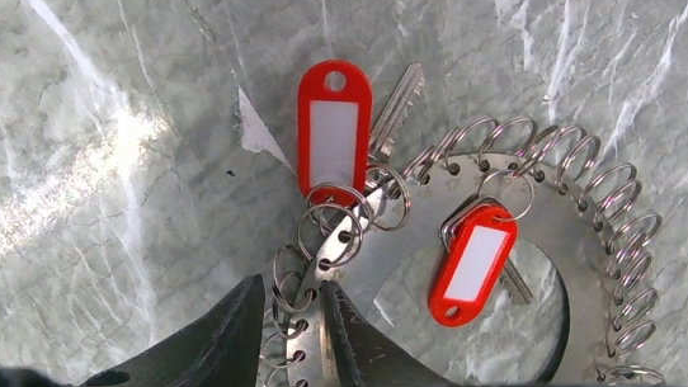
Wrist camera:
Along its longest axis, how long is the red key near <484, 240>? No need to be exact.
2in
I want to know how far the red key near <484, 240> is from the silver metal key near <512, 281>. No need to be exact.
1in
